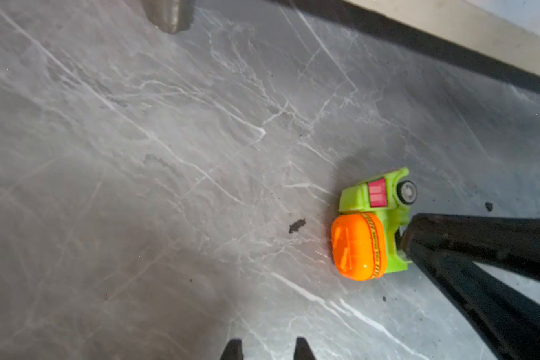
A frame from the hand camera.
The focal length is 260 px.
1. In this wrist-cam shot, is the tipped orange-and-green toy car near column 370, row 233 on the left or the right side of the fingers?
For the tipped orange-and-green toy car near column 370, row 233, it's right.
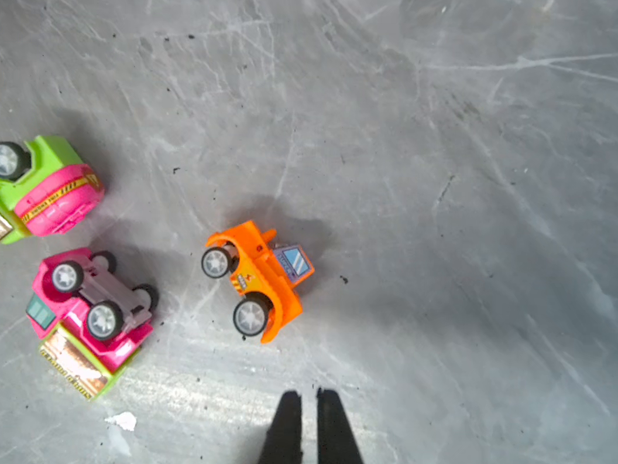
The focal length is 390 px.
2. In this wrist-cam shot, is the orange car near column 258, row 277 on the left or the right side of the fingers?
For the orange car near column 258, row 277, it's left.
